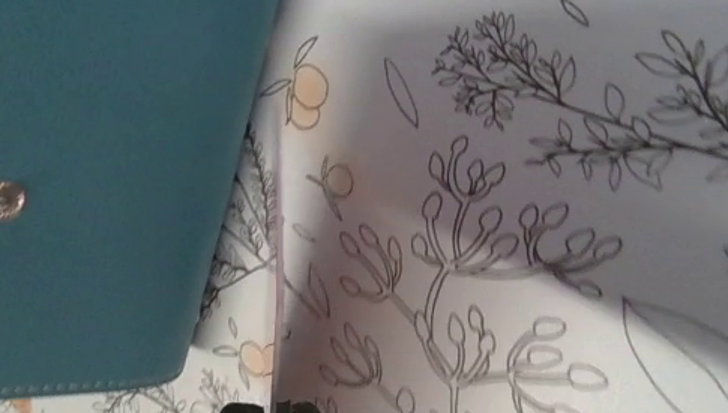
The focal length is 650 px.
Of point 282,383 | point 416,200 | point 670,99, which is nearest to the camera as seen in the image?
point 670,99

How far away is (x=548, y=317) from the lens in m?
0.116

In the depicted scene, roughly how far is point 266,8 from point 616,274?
79 mm

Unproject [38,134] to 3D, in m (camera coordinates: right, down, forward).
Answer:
(-0.060, -0.013, 0.111)

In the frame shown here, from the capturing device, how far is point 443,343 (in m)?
0.128

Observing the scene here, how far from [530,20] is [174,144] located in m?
0.070

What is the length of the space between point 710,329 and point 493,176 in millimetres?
39

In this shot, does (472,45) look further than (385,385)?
No

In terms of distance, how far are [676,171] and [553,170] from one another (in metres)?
0.017

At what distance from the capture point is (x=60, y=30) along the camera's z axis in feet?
0.344

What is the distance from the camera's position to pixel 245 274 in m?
0.155

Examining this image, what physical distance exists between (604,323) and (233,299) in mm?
86

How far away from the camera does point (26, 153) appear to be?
0.112m

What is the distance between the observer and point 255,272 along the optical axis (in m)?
0.153

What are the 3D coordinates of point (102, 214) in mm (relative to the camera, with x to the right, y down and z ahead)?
(-54, 2, 126)

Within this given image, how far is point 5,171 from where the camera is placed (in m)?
0.111

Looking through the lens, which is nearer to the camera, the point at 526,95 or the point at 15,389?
the point at 526,95

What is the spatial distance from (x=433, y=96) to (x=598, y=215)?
0.034m

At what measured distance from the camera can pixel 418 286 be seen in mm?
129

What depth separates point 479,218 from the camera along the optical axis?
11.9 cm

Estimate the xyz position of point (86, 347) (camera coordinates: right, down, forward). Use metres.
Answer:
(-0.063, 0.032, 0.138)

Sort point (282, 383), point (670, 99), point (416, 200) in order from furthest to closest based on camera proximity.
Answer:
point (282, 383) → point (416, 200) → point (670, 99)

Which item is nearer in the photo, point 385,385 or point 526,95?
point 526,95
